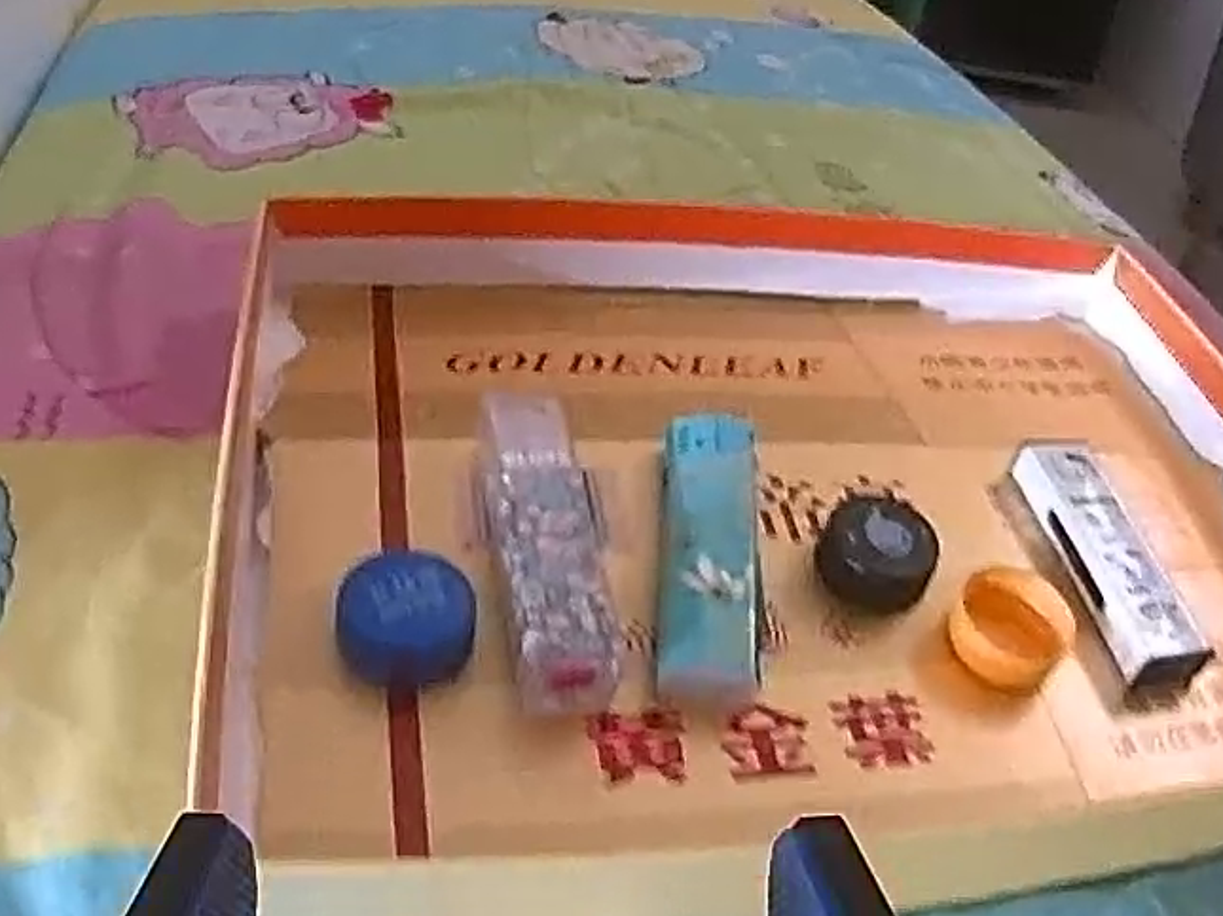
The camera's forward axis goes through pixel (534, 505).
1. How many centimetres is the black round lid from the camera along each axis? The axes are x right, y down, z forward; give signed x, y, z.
8.3, 0.4, 26.8
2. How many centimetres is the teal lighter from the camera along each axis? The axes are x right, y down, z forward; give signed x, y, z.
4.2, 0.4, 26.2
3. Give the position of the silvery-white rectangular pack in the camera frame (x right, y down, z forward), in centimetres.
14.9, 0.9, 27.3
